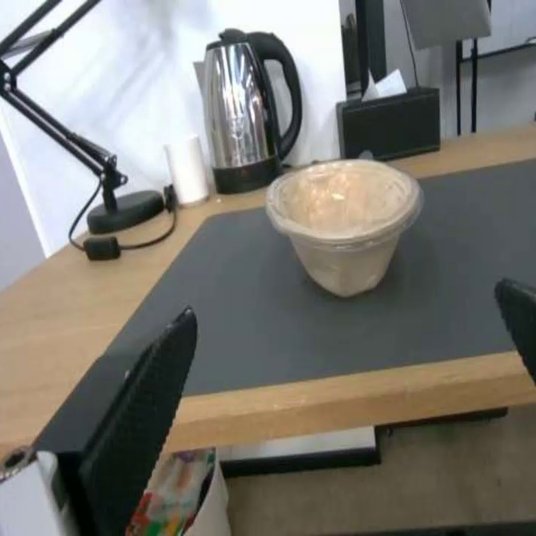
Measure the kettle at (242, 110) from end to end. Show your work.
Actual span ≈ 19.9 cm
Endpoints: (205, 113), (301, 106)
Span in pixels = √((301 - 205)² + (113 - 106)²) = 96 px
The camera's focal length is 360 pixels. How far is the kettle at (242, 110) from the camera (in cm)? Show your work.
Depth = focal length × actual span / span in pixels = 360 × 19.9 / 96 = 74.6 cm
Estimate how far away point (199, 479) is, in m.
0.874
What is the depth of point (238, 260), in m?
0.452
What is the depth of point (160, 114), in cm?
84.2
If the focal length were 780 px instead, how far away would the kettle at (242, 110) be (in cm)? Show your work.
Depth = focal length × actual span / span in pixels = 780 × 19.9 / 96 = 161.7 cm
